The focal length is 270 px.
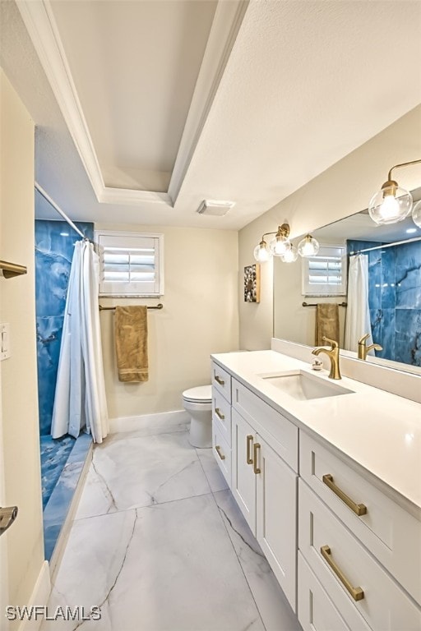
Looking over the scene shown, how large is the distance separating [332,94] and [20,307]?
1.48m

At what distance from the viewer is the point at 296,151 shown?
1.43m

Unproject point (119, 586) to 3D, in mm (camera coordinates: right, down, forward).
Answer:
(-416, 1241, 1239)

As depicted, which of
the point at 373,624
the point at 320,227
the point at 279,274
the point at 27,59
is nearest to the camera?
the point at 373,624

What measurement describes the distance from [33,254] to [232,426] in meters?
1.38

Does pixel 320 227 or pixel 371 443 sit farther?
pixel 320 227

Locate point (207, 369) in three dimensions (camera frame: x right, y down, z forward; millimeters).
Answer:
(-31, 580, 2914)

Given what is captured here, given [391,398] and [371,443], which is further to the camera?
[391,398]

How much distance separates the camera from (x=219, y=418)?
1870 mm

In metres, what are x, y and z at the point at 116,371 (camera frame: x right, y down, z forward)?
(-0.94, 0.56, 2.71)

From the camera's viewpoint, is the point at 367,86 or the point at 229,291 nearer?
the point at 367,86

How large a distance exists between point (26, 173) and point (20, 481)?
1204mm

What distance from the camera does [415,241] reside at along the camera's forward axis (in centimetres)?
117

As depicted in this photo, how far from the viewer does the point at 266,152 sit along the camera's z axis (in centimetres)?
144

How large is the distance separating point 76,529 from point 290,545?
1.25m

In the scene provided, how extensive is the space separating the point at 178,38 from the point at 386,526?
1751 millimetres

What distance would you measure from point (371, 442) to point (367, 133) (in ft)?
4.44

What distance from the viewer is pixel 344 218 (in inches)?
59.6

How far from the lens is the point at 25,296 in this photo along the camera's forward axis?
3.59 ft

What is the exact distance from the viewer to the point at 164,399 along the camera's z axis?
2.82 meters

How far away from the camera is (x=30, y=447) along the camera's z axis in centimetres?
111

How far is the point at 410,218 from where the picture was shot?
46.2 inches

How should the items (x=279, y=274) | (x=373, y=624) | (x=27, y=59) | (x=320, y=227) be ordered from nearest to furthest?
(x=373, y=624)
(x=27, y=59)
(x=320, y=227)
(x=279, y=274)
